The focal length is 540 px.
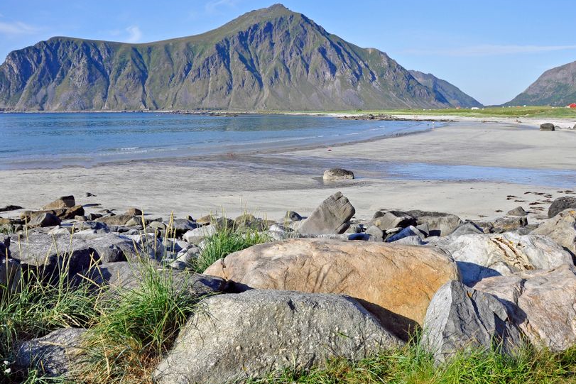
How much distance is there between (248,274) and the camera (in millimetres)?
5642

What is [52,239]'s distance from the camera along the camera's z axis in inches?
259

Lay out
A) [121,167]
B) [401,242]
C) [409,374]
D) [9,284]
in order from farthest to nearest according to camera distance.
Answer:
[121,167]
[401,242]
[9,284]
[409,374]

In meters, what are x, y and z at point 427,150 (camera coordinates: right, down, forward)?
(10.95, -3.23, 42.24)

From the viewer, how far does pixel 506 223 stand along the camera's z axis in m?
14.0

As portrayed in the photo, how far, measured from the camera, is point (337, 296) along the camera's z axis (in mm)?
4870

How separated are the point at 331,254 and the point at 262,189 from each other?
1709 centimetres

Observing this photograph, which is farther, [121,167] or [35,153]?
[35,153]

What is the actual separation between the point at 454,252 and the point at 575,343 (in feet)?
7.39

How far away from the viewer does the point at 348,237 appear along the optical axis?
8.90 meters

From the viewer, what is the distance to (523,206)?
17985 millimetres

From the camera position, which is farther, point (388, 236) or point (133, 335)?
point (388, 236)

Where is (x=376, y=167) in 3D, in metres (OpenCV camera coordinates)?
(5.16, -1.41, 31.34)

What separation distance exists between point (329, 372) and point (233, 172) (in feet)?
81.3

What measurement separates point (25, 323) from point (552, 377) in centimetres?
444

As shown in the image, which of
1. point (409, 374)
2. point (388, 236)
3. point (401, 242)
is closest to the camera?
point (409, 374)

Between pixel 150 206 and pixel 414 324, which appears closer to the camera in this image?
pixel 414 324

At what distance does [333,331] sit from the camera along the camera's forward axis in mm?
4573

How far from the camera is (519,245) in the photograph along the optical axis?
262 inches

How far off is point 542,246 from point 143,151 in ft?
135

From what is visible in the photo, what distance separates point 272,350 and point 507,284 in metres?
2.54

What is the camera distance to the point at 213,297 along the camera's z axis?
182 inches

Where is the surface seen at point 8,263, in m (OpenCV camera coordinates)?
(-2.72, 0.70, 5.20)
